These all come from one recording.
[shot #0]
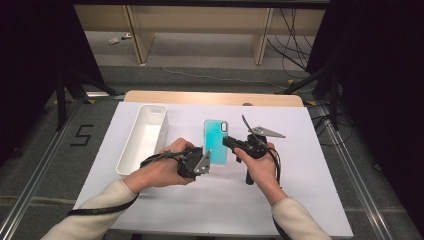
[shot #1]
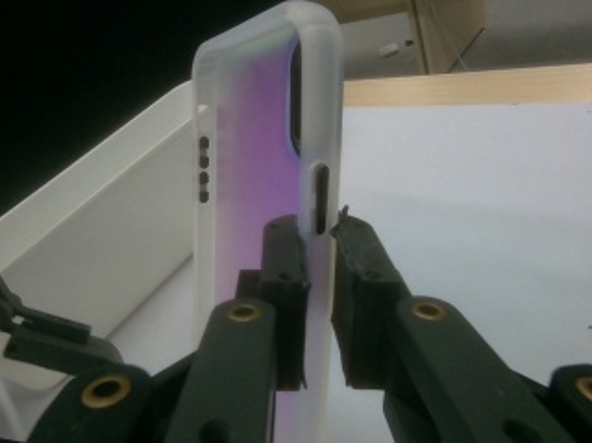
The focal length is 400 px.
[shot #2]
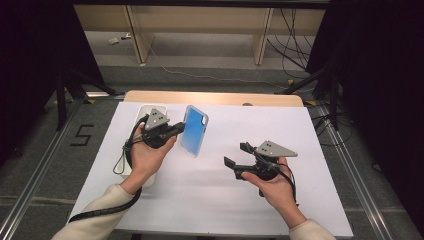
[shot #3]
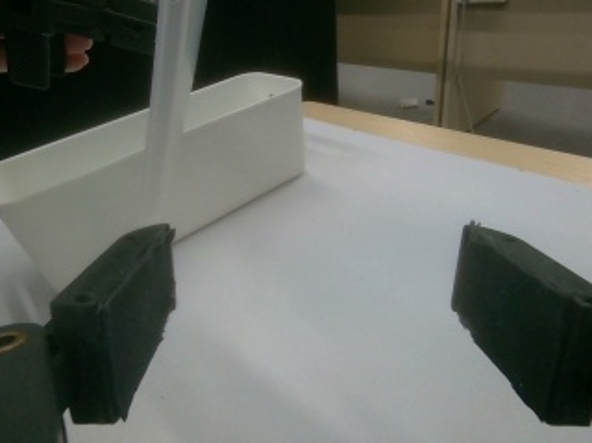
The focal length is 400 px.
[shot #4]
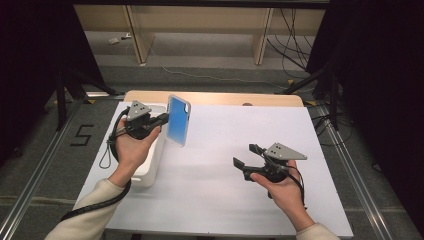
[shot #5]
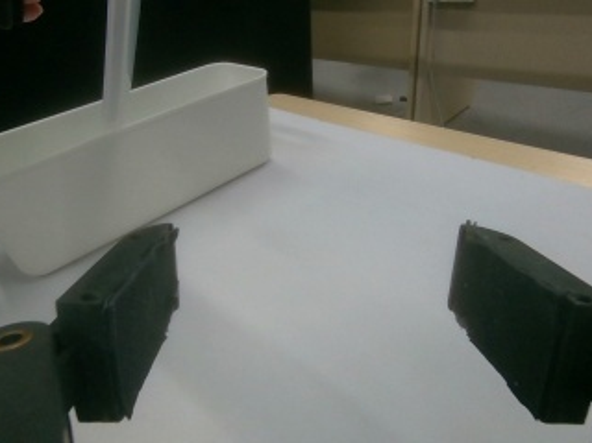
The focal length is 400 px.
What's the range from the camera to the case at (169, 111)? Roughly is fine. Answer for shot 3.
Close to 152 mm.
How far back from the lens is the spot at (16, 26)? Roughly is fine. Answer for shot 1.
I'd estimate 645 mm.
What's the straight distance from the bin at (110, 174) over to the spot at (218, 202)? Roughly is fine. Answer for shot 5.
103 mm or so.
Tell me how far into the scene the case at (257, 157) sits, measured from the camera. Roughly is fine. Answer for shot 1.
133 mm or so.
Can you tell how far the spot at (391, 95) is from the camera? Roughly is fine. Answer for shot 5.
2236 mm or so.
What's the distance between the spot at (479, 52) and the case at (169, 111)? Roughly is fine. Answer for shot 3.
Looks like 1681 mm.
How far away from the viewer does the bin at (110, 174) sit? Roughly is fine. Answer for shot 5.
Roughly 315 mm from the viewpoint.
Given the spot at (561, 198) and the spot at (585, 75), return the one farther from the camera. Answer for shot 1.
That would be the spot at (585, 75).
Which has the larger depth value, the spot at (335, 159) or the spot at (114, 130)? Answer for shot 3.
The more distant is the spot at (335, 159).
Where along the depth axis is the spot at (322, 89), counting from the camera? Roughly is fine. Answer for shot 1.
About 85 mm from the camera.
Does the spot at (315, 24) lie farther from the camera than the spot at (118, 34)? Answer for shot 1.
nope
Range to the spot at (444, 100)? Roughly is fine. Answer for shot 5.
Its depth is about 1898 mm.
